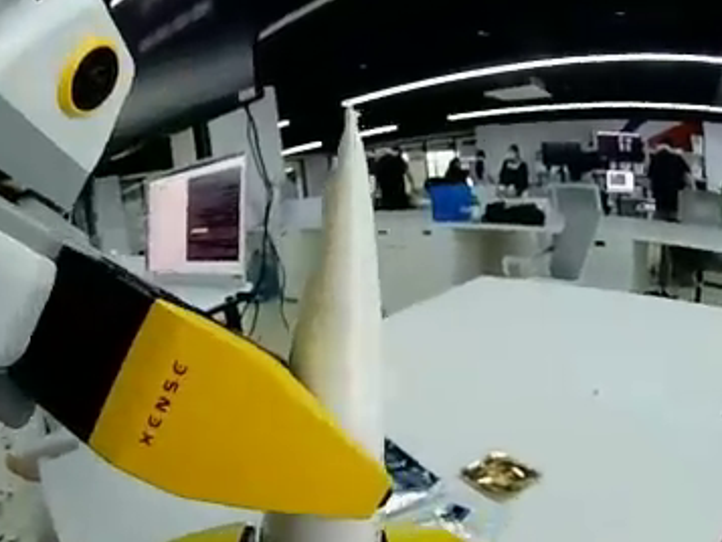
What's the distance to the spot at x=152, y=413 from the camera position?
5.7 cm.
What's the distance to the spot at x=476, y=482 from the camera position?
36.7 cm.
What's the distance to the spot at x=484, y=259 from the camera position?
289.4 cm.
